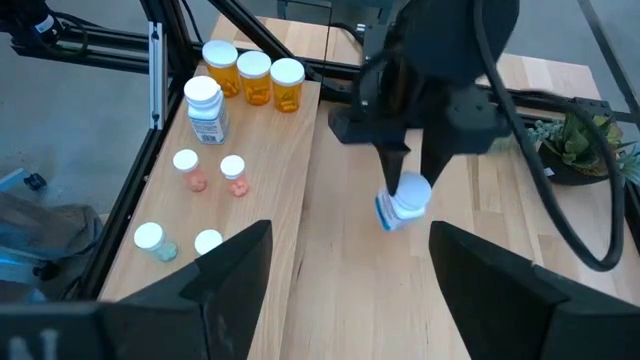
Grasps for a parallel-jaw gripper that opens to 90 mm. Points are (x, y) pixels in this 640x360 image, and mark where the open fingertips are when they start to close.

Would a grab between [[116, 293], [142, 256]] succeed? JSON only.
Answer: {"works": false, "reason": "finger_hits_object"}

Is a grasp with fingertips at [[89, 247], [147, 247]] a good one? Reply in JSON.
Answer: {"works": false, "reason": "finger_hits_object"}

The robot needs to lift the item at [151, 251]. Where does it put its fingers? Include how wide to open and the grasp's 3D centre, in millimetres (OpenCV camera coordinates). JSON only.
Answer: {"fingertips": [[141, 263], [175, 226]], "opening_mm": 48, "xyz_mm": [-169, 71, 338]}

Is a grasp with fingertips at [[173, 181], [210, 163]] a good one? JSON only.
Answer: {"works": true}

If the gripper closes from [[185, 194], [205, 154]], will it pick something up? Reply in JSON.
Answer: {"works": true}

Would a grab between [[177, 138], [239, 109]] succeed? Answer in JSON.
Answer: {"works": false, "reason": "slips"}

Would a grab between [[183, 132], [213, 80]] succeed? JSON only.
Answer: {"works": true}

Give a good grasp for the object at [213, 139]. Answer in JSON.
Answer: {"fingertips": [[178, 114], [232, 100]]}

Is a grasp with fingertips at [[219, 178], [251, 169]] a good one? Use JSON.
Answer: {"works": true}

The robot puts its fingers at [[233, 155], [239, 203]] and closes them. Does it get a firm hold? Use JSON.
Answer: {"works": true}

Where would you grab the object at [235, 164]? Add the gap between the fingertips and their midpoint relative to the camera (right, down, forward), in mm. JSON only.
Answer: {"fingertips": [[217, 184], [256, 173]], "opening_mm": 47, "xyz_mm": [-98, 3, 383]}

